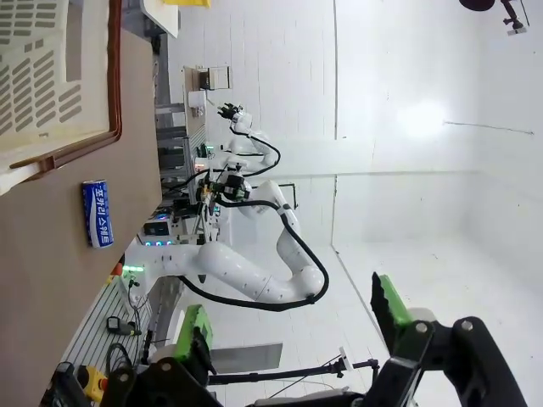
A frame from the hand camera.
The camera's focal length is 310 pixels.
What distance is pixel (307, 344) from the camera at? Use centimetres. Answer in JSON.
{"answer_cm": 332.9}
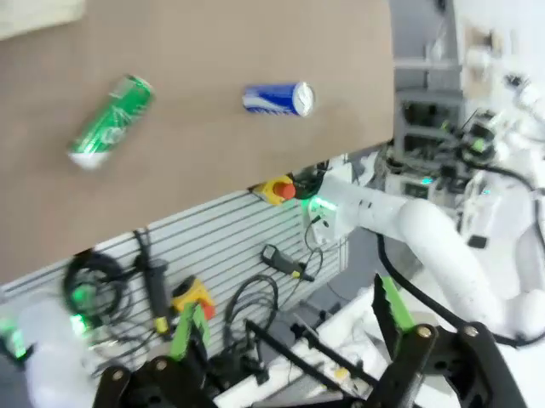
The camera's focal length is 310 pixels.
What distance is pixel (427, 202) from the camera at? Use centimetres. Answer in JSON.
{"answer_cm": 63.5}
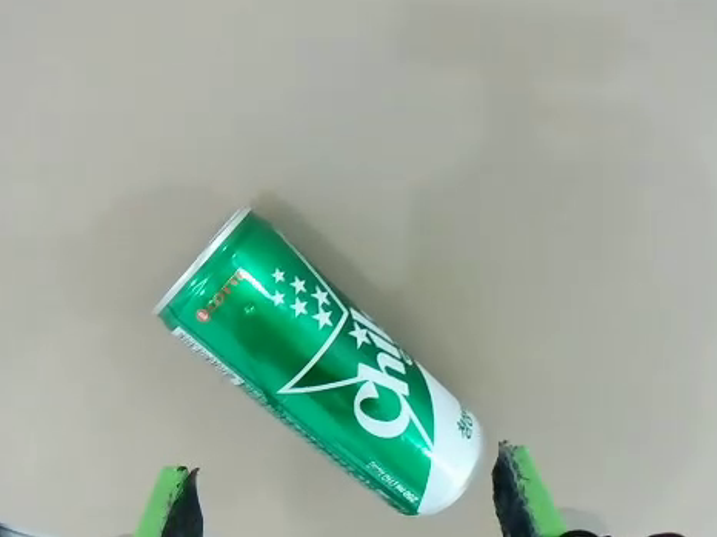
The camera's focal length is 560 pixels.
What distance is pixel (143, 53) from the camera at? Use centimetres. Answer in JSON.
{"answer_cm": 18.9}
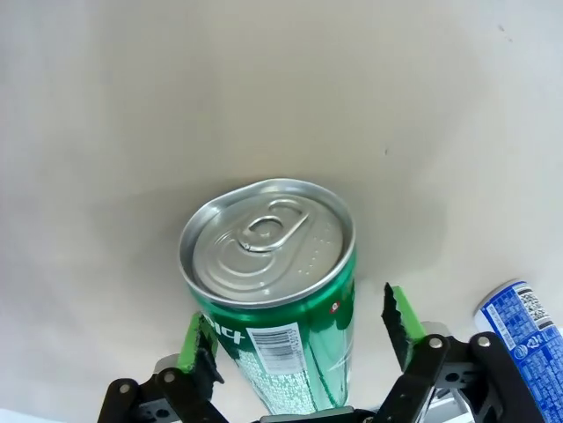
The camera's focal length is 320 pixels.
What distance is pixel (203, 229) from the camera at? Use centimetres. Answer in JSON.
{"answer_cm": 10.7}
